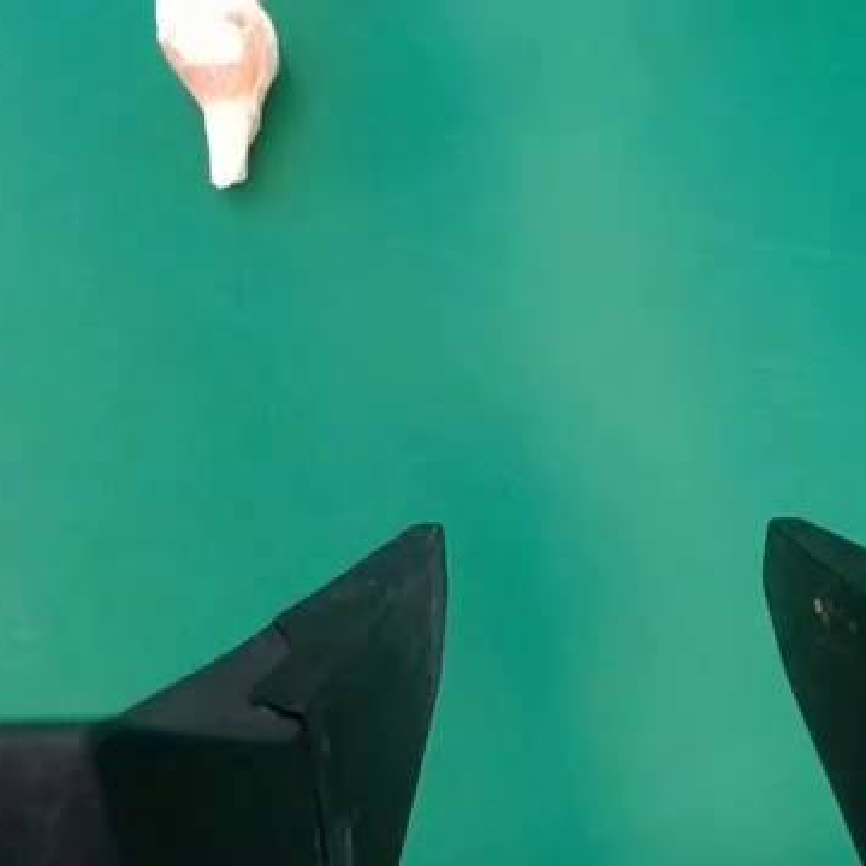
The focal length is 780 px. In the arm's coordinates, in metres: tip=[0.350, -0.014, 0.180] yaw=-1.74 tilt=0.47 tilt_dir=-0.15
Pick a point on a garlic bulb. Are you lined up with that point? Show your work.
Garlic bulb: at (236, 75)
Where the gripper would land: (549, 535)
Error right in the image ≈ -0.110 m
Error up in the image ≈ 0.160 m
Image right, in the arm's axes = (cos(yaw), sin(yaw)) = (cos(-1.74), sin(-1.74)) = (-0.168, -0.986)
Image up, in the arm's axes = (-sin(yaw), cos(yaw)) = (0.986, -0.168)
Move = error right × image right + error up × image up = -0.110 × (-0.168, -0.986) + 0.160 × (0.986, -0.168) = (0.176, 0.082) m
Target = tip + move = (0.350, -0.014) + (0.176, 0.082) = (0.526, 0.068) m
Distance to move = √(0.176² + 0.082²) = 0.194 m
Lined up (within 0.02 m)? 0.194 ≥ 0.02, so no
